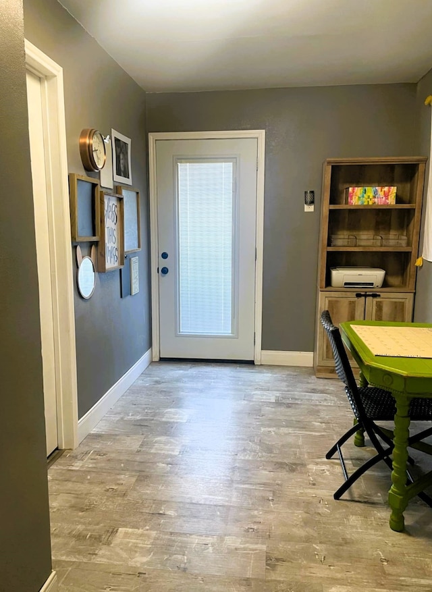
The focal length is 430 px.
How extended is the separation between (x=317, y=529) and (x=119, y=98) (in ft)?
10.2

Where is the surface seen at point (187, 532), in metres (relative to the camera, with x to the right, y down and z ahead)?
(-0.13, 1.03, 1.89)

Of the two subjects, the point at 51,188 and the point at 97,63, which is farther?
the point at 97,63

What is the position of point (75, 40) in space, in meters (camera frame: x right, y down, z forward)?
(-0.82, -1.50, 2.53)

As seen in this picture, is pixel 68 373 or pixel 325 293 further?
pixel 325 293

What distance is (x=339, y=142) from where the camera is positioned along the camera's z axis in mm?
3793

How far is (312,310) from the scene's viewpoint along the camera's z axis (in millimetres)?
4031

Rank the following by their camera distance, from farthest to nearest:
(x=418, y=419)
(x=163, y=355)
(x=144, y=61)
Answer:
(x=163, y=355) > (x=144, y=61) > (x=418, y=419)

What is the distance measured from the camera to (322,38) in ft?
9.19

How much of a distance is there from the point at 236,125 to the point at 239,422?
2.55 m

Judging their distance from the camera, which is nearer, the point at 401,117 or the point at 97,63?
the point at 97,63

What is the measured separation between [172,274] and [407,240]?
6.99 ft

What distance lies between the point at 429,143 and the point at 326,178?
802 mm

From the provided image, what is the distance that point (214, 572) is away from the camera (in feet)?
5.50

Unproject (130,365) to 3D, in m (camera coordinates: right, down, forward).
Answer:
(-0.72, 0.58, 3.62)

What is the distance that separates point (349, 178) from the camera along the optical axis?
12.6ft

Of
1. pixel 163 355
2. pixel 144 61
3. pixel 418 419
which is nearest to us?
pixel 418 419

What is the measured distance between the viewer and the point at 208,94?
12.6 feet

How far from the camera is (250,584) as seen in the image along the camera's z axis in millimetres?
1622

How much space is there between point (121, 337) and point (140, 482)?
4.43 ft

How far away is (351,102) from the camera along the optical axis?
147 inches

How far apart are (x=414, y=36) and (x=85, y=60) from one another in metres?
2.10

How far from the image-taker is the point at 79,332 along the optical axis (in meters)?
2.65
